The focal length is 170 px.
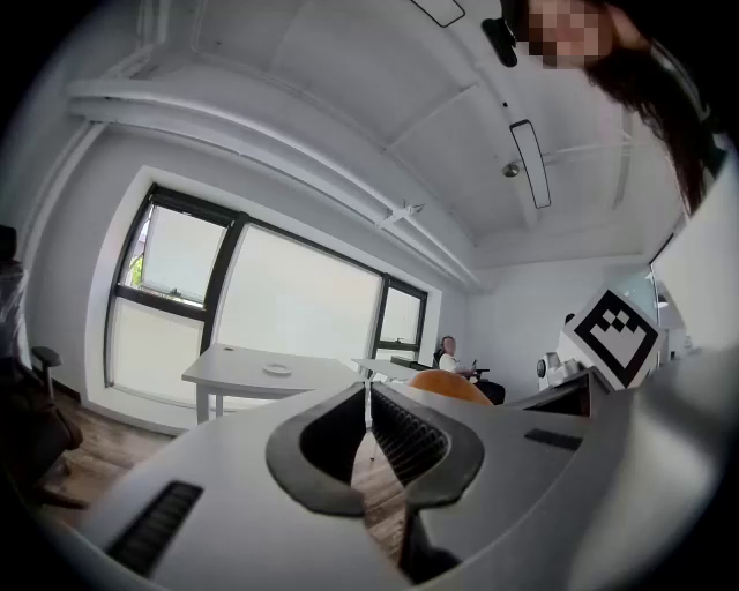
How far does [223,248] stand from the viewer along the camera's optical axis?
1.091m

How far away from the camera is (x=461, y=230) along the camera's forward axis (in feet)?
9.017

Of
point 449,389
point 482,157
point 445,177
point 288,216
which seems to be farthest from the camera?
point 445,177

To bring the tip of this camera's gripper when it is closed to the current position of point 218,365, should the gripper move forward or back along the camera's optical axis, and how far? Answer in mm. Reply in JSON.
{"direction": "forward", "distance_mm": 475}

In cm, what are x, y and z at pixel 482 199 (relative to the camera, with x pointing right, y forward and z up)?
(170.3, 216.3, 146.7)

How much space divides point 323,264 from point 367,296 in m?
0.625

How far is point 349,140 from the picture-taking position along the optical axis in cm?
138.3

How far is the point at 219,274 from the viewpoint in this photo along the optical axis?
42.52 inches

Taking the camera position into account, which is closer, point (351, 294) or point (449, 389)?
point (449, 389)

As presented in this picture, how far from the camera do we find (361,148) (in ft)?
4.850

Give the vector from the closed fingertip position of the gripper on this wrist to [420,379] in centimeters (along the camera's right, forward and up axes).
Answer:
(3.5, 2.2, -1.5)

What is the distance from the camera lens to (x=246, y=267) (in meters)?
1.273

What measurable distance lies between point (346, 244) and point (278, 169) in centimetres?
79.8

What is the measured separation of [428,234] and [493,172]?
1.512 meters

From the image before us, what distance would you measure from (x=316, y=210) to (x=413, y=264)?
1.252 meters

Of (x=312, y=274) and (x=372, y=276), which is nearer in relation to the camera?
(x=312, y=274)

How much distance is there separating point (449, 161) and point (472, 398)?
256.0 centimetres

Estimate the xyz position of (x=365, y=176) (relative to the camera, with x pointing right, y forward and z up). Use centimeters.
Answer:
(-2.4, 101.3, 79.0)

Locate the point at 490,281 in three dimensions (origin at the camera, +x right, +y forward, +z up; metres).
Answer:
(2.101, 2.670, 0.261)

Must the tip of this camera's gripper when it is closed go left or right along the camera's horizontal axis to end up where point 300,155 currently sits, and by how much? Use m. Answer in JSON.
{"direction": "left", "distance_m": 0.456}

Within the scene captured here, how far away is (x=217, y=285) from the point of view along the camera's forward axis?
107.1 cm

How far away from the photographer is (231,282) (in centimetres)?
119.8

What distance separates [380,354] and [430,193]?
230.1cm

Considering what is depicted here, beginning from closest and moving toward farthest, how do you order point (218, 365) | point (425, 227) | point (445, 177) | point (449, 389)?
point (449, 389)
point (218, 365)
point (425, 227)
point (445, 177)

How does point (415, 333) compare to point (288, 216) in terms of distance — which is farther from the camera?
point (415, 333)

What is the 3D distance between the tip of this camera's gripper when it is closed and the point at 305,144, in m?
1.192

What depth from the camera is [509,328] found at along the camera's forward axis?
2.257 metres
